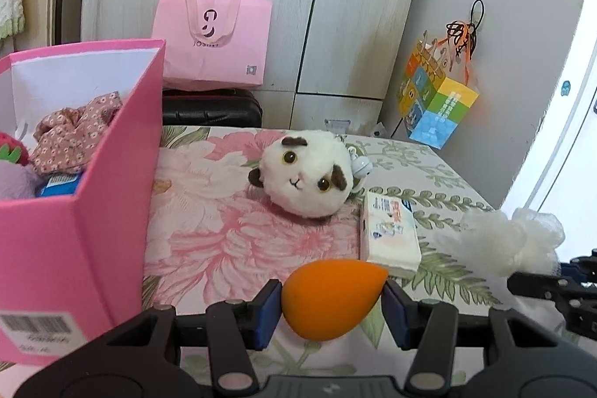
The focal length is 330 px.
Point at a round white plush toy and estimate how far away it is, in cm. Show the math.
Pixel: (304, 172)
Opposite edges: (269, 145), (347, 197)
Size in pixels = sqrt((347 - 269)^2 + (197 - 145)^2) = 94 px
Physical size ≈ 7.1 cm
Depth = focal length * physical size / size in pixels = 330 * 7.1 / 94 = 24.9 cm
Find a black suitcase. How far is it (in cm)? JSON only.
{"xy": [234, 108], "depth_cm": 78.8}
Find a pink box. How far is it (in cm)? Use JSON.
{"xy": [63, 259], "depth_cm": 8.0}
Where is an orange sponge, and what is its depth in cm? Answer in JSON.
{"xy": [326, 296], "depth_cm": 13.7}
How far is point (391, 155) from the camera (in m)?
0.424
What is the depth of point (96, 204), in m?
0.094
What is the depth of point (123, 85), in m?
0.282
